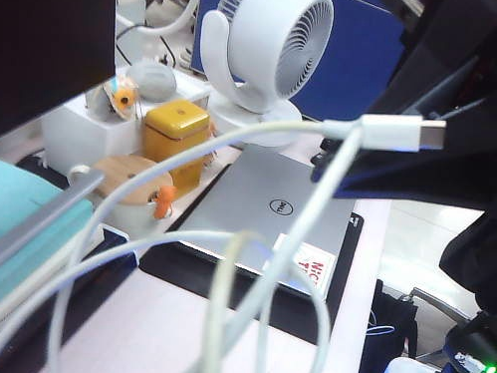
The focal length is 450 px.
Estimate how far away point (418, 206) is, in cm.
229.9
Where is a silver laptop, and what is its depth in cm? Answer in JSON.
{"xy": [262, 193], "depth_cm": 74.9}
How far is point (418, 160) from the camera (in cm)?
14.6
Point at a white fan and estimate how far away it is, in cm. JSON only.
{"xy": [264, 39], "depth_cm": 70.5}
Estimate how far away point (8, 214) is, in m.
0.473
